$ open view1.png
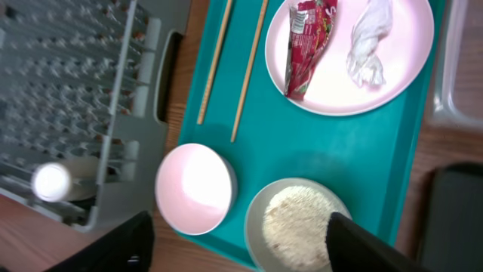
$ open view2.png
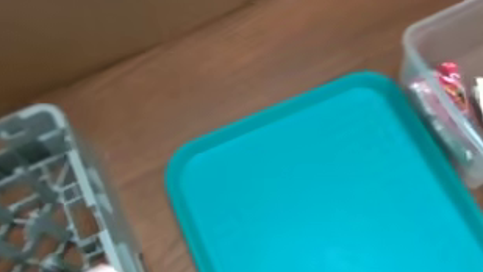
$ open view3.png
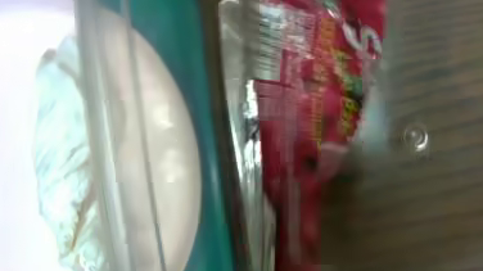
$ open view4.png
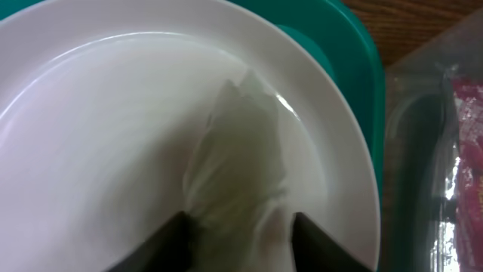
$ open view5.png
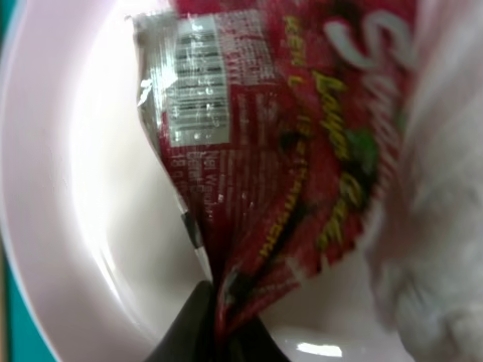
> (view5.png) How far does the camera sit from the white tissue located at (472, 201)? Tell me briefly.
91 millimeters, roughly.
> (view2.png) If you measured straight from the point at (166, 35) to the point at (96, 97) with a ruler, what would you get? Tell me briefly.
122 millimeters or so.
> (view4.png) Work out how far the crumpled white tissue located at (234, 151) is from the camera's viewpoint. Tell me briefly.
Depth: 103 millimeters.
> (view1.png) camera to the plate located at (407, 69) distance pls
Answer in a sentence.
It's about 268 millimeters away.
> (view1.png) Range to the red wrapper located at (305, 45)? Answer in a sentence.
The camera is 308 millimeters from the red wrapper located at (305, 45).
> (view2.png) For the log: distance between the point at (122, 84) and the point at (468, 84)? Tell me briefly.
Estimated: 434 millimeters.
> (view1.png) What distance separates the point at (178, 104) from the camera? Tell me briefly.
About 409 millimeters.
